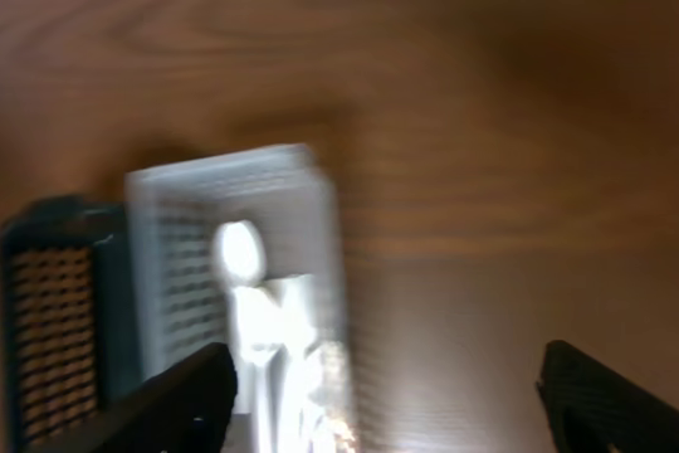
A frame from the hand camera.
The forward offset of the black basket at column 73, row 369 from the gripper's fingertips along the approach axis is 18.8 cm.
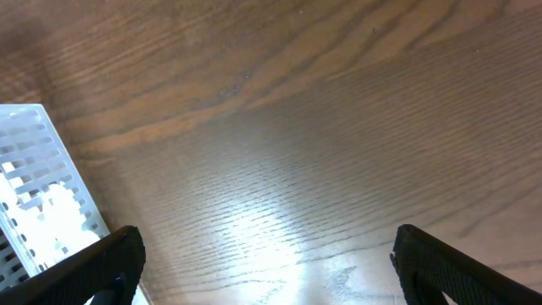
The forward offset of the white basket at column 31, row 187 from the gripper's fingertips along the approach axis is 13.2 cm.
